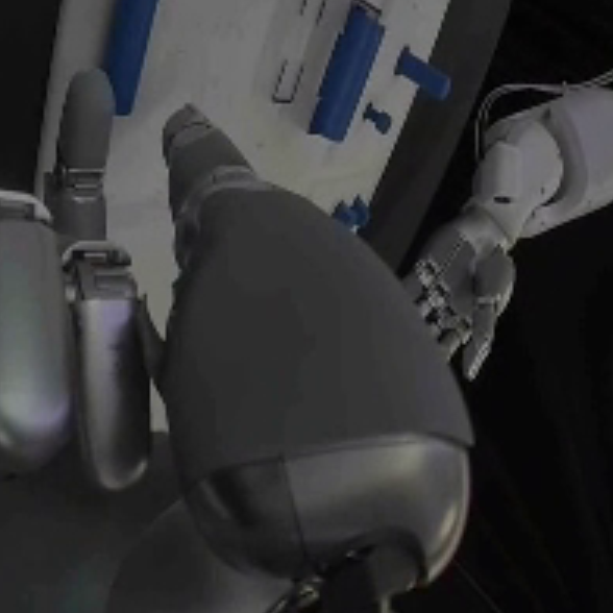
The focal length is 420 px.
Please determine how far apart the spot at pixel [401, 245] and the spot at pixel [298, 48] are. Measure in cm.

~60.3 cm

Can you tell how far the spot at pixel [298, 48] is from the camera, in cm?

~19.7 cm

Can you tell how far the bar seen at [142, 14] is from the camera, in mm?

~108 mm

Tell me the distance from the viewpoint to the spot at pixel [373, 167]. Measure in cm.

~41.1 cm

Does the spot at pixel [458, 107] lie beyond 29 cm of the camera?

Yes

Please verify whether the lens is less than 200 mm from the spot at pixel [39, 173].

Yes

